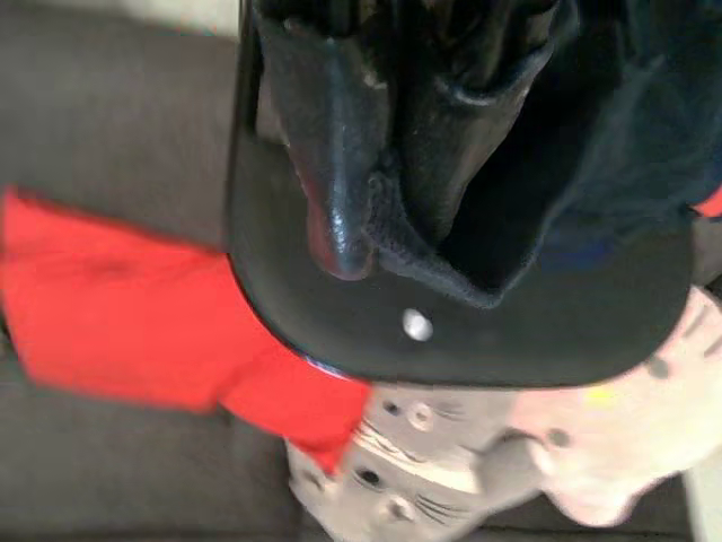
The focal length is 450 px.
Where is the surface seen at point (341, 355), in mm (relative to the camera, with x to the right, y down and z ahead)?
(-15, 56, 324)

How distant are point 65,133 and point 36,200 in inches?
3.63

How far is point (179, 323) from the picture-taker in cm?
58.8

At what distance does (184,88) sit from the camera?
53.5cm

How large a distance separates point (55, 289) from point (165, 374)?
0.178 m

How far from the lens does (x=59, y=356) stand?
608 mm

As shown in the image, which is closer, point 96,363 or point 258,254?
point 258,254

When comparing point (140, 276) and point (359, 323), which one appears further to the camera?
point (140, 276)

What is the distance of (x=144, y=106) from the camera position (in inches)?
21.24

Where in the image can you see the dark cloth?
[451, 238]

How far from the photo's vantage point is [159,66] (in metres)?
0.533

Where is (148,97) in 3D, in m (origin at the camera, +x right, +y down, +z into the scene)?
(-0.259, -0.218, 0.538)

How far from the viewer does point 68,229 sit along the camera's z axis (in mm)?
552

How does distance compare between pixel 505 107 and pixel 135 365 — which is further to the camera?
pixel 135 365

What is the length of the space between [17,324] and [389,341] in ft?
1.743

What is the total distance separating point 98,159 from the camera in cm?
54.8

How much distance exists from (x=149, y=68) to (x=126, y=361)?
0.386m

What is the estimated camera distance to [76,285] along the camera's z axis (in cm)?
56.6
